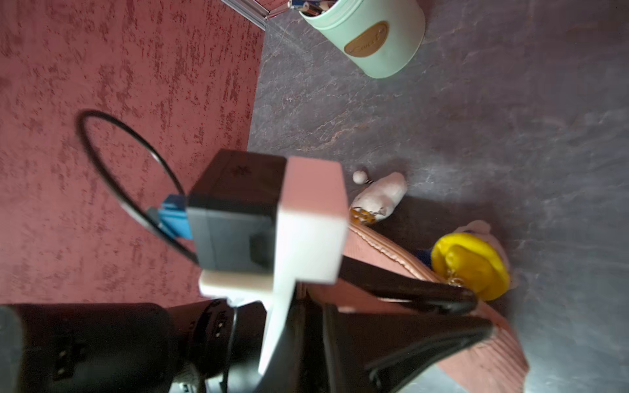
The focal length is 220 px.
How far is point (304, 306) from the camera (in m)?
0.09
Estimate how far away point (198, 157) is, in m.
0.60
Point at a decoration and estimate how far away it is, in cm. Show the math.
Pixel: (381, 195)
Edge pixels: (355, 197), (401, 199)
Span in pixels = sqrt((401 - 355)**2 + (199 - 197)**2) = 46 px
Actual span ~ 6.5 cm
Depth = focal length * actual span / span in pixels = 220 * 6.5 / 46 = 31.1 cm
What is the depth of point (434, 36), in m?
0.30
